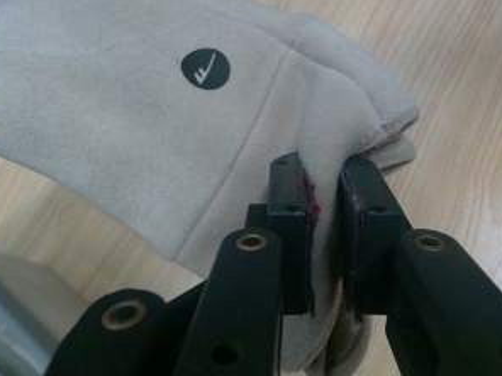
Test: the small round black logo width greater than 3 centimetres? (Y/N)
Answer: N.
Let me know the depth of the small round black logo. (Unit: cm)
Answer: Maybe 13.8 centimetres.
